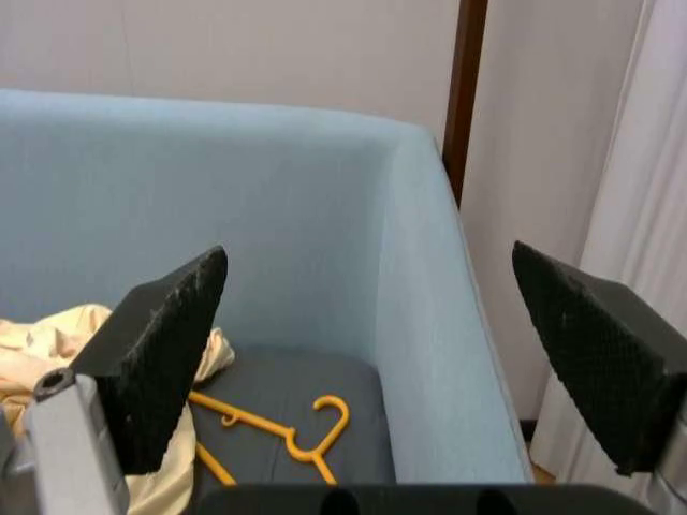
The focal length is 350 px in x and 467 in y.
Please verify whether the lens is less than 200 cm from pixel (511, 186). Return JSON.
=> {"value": true}
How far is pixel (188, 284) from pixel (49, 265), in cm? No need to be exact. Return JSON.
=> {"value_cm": 84}
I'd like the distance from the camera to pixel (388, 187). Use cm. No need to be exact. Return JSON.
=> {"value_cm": 67}
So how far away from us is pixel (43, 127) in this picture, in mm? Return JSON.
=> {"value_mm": 673}
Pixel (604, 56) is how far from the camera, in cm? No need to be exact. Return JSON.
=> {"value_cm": 75}
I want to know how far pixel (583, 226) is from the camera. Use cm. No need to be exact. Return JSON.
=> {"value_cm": 87}
